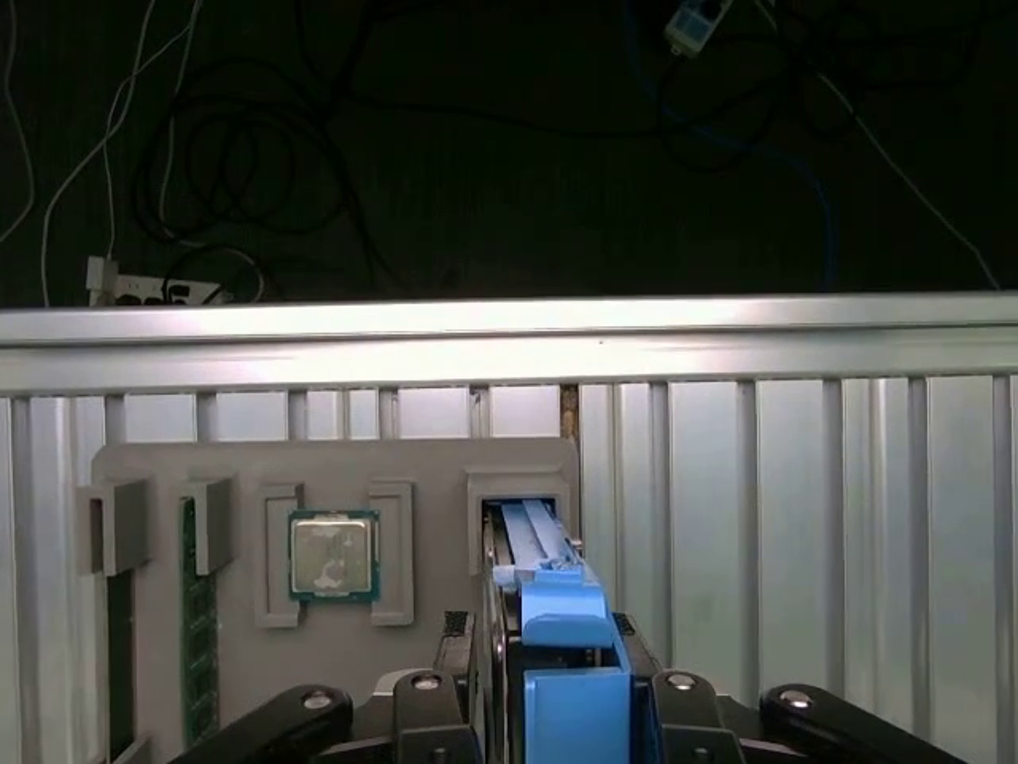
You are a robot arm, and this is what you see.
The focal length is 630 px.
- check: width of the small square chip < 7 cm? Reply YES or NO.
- YES
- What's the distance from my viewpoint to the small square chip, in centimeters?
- About 25.3 cm
